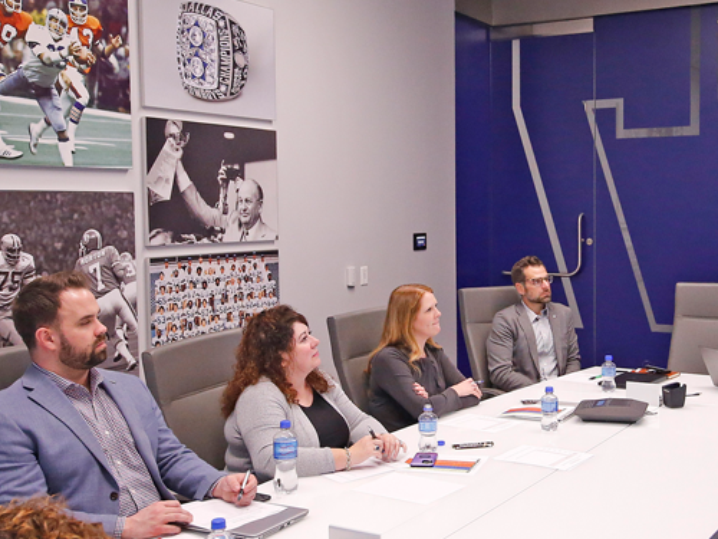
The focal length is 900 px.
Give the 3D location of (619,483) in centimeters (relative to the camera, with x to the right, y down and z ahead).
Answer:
(71, 59, 240)

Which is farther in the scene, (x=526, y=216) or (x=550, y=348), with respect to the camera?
(x=526, y=216)

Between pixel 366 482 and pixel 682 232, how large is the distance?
408cm

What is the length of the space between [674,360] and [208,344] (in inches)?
104

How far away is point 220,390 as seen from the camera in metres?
3.17

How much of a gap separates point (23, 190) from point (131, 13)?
3.09 ft

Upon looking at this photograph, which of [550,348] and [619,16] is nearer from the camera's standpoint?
[550,348]

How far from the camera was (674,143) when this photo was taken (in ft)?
19.2

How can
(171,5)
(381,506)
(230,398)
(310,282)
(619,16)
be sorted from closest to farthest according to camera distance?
1. (381,506)
2. (230,398)
3. (171,5)
4. (310,282)
5. (619,16)

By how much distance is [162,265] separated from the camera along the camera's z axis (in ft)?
13.8

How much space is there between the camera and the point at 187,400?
300 centimetres

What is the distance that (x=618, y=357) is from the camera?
20.4 feet

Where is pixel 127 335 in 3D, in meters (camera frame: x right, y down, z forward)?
(-0.98, 0.28, 4.06)

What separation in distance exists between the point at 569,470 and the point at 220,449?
1200 millimetres

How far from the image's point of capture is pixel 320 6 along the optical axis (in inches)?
199

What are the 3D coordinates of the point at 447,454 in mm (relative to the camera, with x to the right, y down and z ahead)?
(272, 567, 2755)

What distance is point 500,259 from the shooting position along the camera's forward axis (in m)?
6.70

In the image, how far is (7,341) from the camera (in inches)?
143

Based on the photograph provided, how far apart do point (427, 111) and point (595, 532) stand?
14.3 ft

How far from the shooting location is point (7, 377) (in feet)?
8.30

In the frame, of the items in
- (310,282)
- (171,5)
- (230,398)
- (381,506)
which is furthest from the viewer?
(310,282)

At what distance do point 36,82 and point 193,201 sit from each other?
91cm
